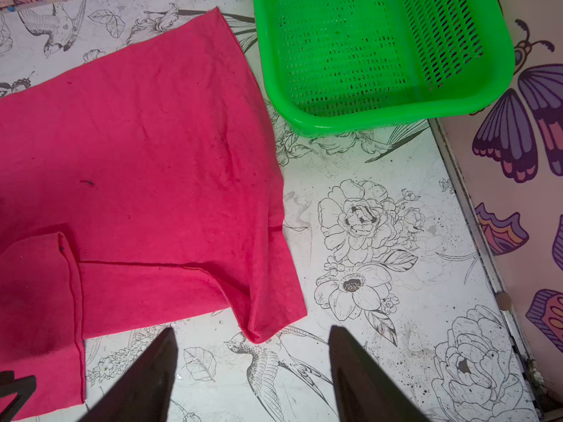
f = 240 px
the spot at [149, 16] further than 20 centimeters from cam Yes
Please report the distance between the lens and the spot at [264, 214]. [centimeters] 31 centimeters
Depth to the spot at [278, 277], please. [centimeters] 31 centimeters
Using depth, how far is the spot at [415, 266] from the spot at [149, 16] (centimeters)? 53 centimeters
Please give distance of the spot at [264, 214] from the spot at [216, 83]. [centimeters] 20 centimeters
